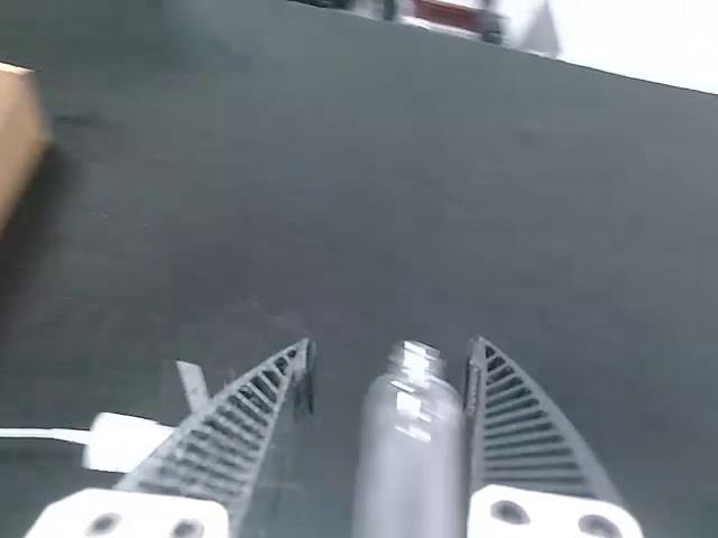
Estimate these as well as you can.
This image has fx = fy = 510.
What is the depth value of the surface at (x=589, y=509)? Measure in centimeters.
7.4 centimeters
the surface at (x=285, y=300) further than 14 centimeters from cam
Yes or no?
Yes
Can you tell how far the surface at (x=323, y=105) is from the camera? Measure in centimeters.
33.3 centimeters
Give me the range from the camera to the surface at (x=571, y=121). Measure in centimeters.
37.2 centimeters
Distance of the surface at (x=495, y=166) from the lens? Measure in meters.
0.340 meters
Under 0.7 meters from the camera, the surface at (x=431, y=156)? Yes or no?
Yes
